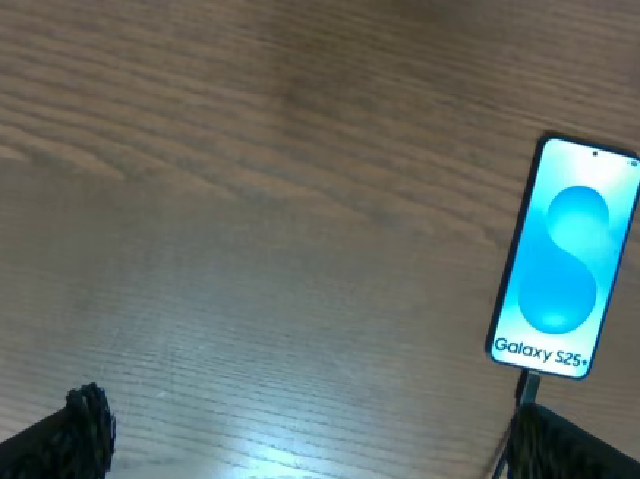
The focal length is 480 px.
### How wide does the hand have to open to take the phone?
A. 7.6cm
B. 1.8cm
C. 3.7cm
A

